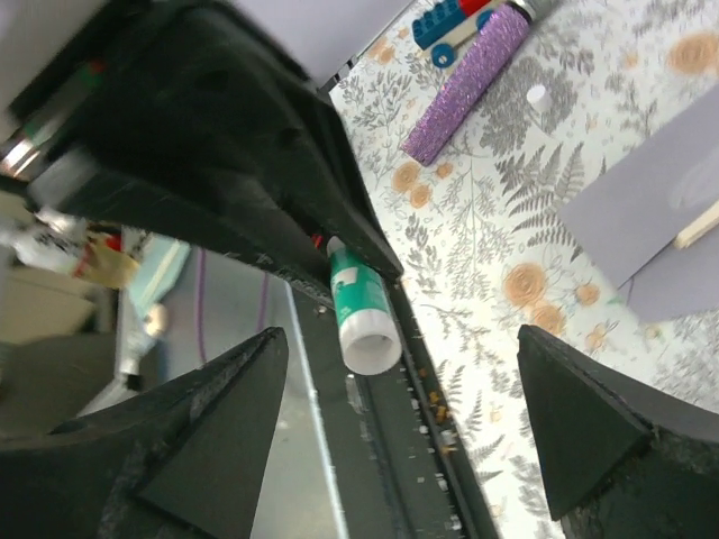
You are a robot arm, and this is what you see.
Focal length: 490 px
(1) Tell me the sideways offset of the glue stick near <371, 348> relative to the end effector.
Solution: Left: 0.4 in
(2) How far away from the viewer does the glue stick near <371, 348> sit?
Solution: Roughly 6.4 in
